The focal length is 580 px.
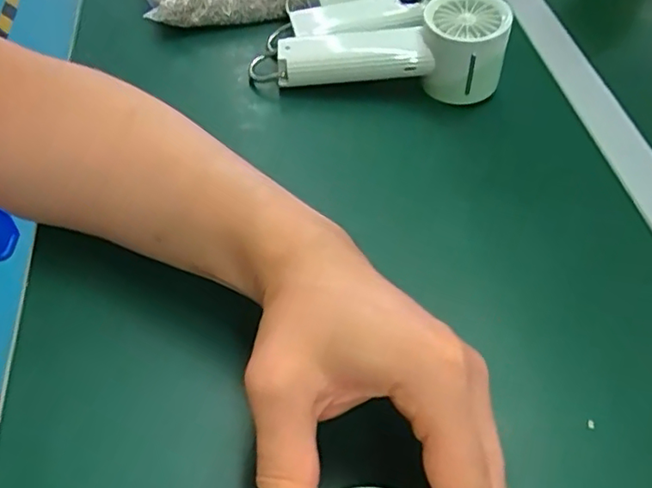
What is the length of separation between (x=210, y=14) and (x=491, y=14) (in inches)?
8.97

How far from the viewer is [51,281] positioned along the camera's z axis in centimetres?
33.3

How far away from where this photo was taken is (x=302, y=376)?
0.702 feet

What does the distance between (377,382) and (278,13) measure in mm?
394

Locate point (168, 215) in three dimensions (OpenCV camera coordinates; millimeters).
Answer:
(-76, -14, 279)

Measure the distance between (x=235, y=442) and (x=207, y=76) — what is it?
12.64 inches

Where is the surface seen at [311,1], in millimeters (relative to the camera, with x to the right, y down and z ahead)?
(-12, -210, 499)

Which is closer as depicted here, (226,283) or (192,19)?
(226,283)

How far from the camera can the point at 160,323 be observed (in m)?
0.322

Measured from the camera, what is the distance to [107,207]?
29.4 cm

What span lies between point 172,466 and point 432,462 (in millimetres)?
151

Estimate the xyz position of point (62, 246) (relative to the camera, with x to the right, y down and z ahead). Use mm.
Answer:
(-154, 1, 337)

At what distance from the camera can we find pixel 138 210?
28.4 centimetres

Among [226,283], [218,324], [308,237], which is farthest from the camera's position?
[218,324]

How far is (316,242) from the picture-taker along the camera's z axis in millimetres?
257

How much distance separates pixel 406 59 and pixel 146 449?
324 mm

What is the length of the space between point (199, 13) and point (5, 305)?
988 millimetres

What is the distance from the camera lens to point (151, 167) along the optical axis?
274 millimetres

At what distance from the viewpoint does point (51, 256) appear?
336 mm

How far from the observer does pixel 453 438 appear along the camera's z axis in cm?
20.4

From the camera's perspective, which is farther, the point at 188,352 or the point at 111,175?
the point at 188,352

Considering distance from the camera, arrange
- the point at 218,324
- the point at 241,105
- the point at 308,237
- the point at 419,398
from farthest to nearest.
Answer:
the point at 241,105, the point at 218,324, the point at 308,237, the point at 419,398

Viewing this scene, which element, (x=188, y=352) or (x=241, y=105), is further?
(x=241, y=105)
